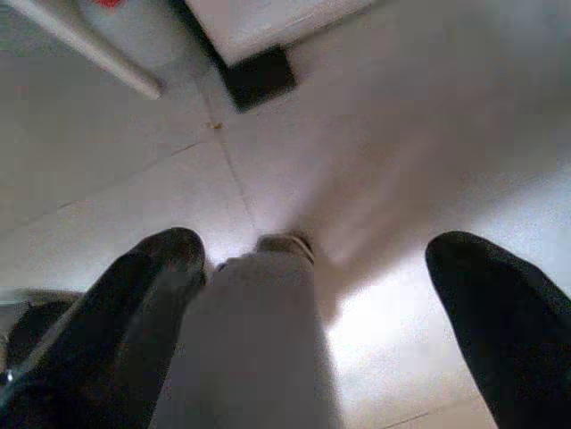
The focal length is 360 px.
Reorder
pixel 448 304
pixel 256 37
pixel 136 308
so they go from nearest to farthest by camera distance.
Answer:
pixel 136 308
pixel 448 304
pixel 256 37

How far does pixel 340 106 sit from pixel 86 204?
1.499 feet

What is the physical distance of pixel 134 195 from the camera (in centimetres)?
60.9

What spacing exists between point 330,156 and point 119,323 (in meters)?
0.539

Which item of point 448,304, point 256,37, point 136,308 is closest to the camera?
point 136,308

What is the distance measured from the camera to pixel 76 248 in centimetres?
61.9

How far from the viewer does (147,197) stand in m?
0.607

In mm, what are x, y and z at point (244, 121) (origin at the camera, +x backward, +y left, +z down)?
(-592, 68, -145)

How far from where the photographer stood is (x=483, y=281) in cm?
7.7

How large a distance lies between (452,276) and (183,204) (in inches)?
21.88

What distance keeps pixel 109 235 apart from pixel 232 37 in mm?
378

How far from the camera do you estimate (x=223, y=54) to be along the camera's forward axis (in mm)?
527

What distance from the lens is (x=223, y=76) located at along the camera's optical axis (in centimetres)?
56.3

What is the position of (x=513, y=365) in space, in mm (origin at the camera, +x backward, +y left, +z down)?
(-68, -43, 29)

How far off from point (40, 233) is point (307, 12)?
0.567 meters

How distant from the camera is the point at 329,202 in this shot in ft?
1.909

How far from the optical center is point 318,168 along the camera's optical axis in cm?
58.3

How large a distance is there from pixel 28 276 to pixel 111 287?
70.1 cm

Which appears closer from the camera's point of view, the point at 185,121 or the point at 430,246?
the point at 430,246

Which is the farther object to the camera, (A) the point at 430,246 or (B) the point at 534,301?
(A) the point at 430,246

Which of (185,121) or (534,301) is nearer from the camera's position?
(534,301)

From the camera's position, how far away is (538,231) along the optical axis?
557mm

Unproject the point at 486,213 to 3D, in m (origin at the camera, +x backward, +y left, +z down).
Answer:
(-0.563, -0.314, 0.005)
